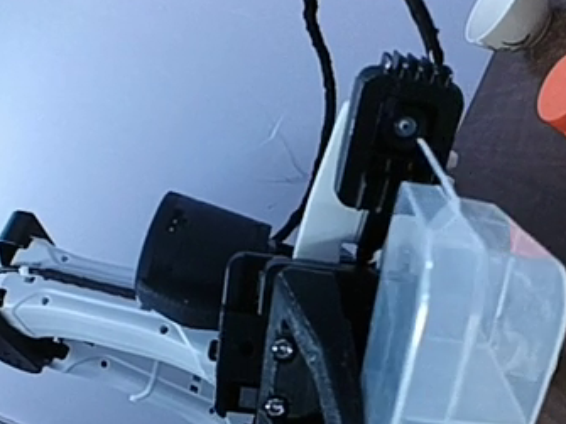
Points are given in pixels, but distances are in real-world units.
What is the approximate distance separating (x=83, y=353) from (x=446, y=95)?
15.15 inches

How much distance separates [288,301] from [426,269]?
104 millimetres

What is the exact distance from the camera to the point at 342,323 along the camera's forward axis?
0.545 feet

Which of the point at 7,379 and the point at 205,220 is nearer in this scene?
the point at 205,220

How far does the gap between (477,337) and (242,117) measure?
67.8 cm

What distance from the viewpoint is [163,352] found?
1.164 feet

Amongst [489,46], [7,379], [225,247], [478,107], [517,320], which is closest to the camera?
[517,320]

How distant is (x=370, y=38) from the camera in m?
0.745

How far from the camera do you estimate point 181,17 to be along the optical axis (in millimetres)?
715

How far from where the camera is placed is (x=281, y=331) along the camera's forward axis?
0.184 meters

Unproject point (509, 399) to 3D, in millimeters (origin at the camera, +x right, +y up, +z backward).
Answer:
(33, -27, -76)

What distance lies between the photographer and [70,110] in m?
0.708

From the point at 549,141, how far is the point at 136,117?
19.44 inches

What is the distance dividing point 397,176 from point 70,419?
0.720m

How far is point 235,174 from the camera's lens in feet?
2.429

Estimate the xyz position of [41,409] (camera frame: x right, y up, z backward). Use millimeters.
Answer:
(-353, -269, -739)

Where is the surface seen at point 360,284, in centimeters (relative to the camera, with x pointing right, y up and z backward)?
(2.6, -2.5, -19.2)

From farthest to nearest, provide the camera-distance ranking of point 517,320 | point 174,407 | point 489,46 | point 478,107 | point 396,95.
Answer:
point 478,107
point 489,46
point 174,407
point 396,95
point 517,320

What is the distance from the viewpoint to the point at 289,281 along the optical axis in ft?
0.610

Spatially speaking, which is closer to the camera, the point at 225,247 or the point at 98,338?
the point at 225,247

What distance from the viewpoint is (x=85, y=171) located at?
2.350 feet

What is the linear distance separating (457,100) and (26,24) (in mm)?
683
